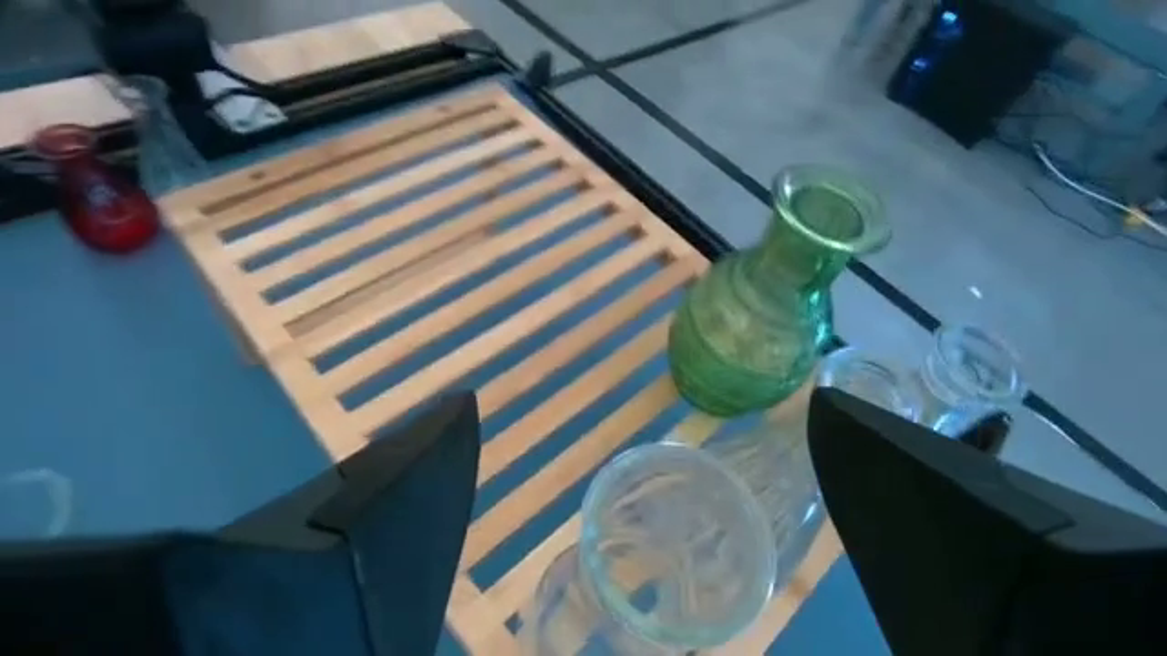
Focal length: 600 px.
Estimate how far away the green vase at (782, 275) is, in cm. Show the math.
Real span: about 13.0 cm
Edges: (703, 411), (842, 173)
Span in the image = sqrt((842 - 703)^2 + (411 - 173)^2) = 276 px
Distance = focal length * real span / span in the image = 600 * 13.0 / 276 = 28.3 cm
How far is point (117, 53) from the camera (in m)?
0.47
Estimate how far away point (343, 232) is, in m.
0.36
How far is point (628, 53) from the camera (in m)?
2.47
